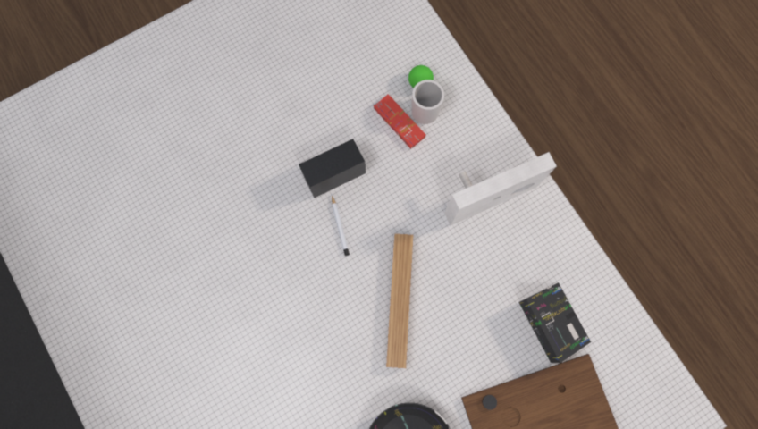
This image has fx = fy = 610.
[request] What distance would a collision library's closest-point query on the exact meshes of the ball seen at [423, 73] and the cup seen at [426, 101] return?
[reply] 0.6 centimeters
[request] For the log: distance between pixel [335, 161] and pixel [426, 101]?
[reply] 20.0 centimeters
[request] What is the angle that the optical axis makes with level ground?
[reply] 77°
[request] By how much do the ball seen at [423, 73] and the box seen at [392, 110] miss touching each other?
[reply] 3.6 centimeters
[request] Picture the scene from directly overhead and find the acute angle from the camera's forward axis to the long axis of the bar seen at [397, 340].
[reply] 4°
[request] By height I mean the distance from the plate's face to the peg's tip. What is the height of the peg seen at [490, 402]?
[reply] 0.7 centimeters
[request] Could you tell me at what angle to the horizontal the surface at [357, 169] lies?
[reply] 89°
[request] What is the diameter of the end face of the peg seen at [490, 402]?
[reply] 2.1 centimeters
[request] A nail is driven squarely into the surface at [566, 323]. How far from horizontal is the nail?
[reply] 54°
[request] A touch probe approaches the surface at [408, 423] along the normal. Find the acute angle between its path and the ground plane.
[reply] 90°
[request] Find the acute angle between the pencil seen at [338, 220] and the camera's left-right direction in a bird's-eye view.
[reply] 75°
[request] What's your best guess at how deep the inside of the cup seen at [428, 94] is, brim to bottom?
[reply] 6.4 centimeters
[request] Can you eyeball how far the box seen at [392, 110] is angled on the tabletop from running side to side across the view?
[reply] 49°
